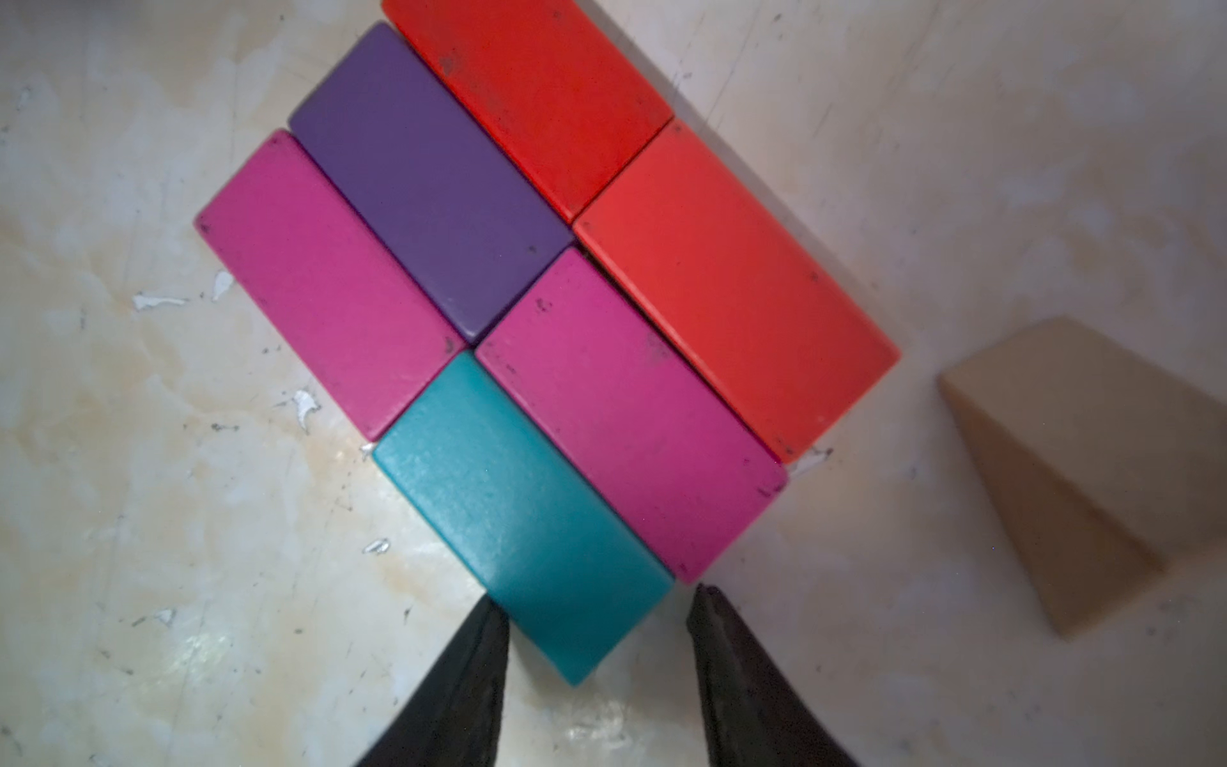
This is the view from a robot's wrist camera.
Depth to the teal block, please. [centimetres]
8.6
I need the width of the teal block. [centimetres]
2.9
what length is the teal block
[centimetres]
6.0
